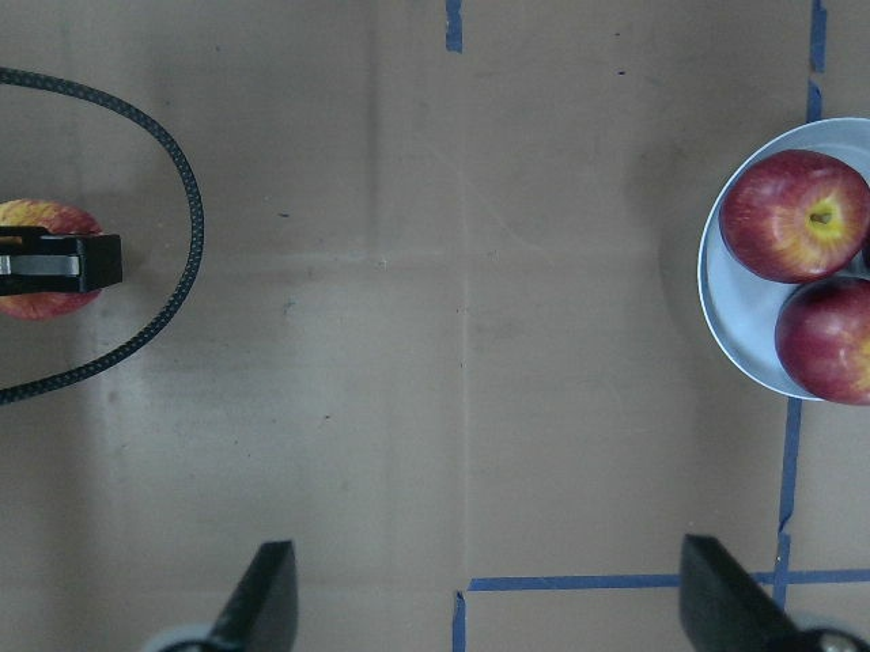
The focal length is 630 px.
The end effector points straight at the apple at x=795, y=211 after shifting 18.7 cm to the right and 10.3 cm up.
